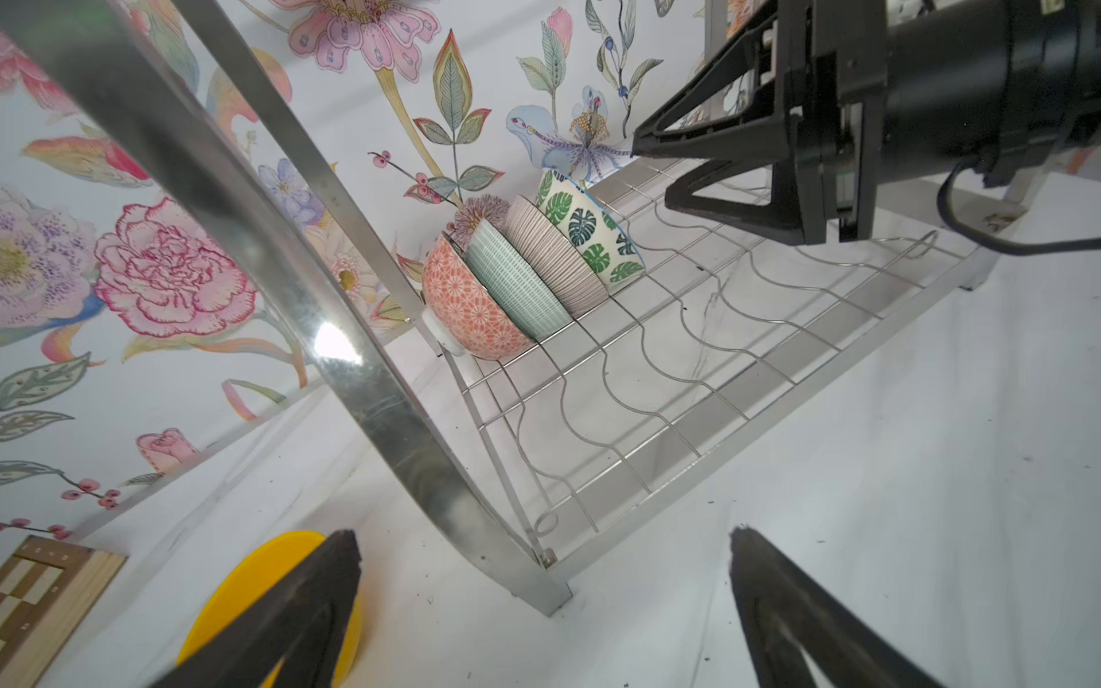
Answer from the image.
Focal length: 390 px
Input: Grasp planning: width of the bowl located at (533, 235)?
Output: 1.3 inches.
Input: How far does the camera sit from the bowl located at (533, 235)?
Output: 11.6 inches.
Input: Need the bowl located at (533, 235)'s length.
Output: 4.0 inches.
